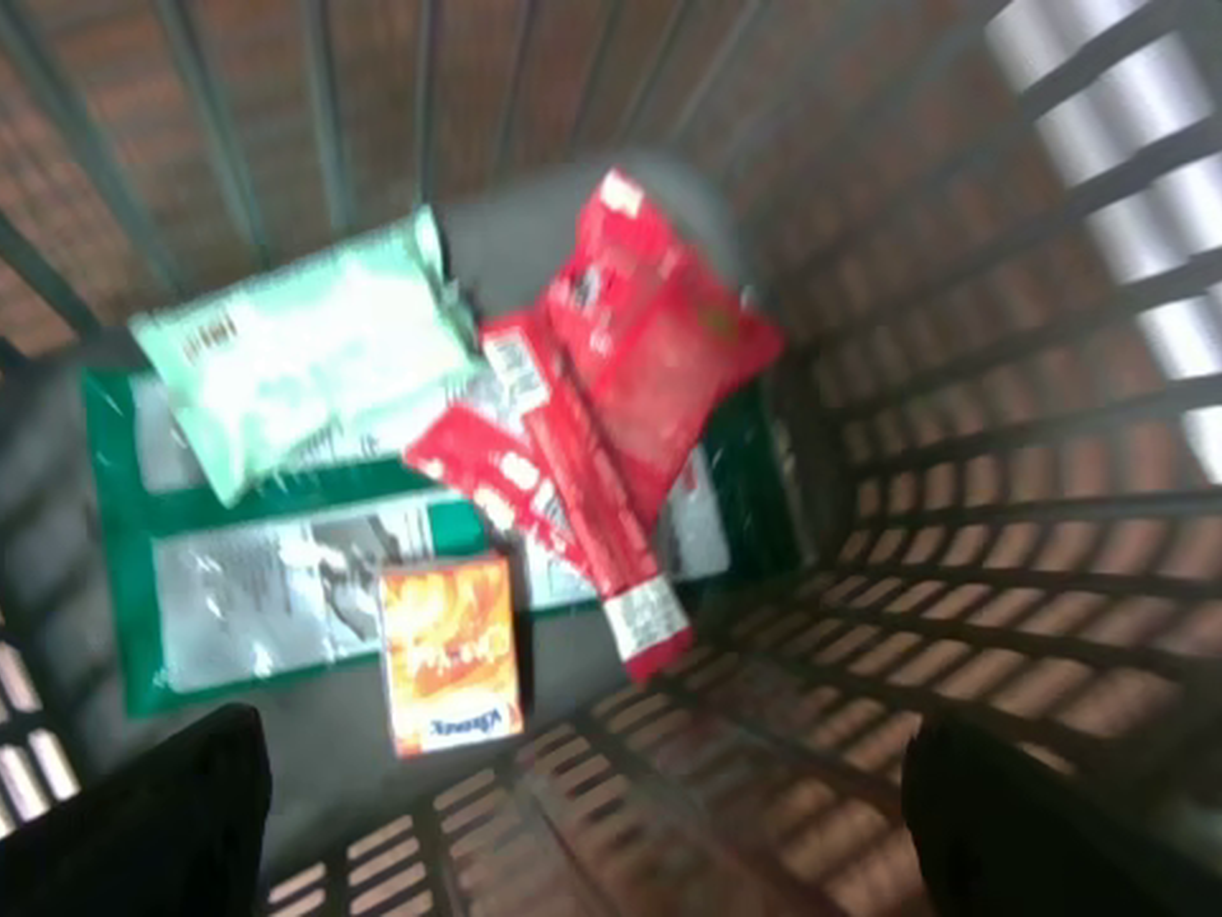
The z-distance from the camera to the orange carton is 12.6 inches.
The width across the orange carton works out to 2.0 inches.
The longest measurement of the orange carton is around 2.9 inches.
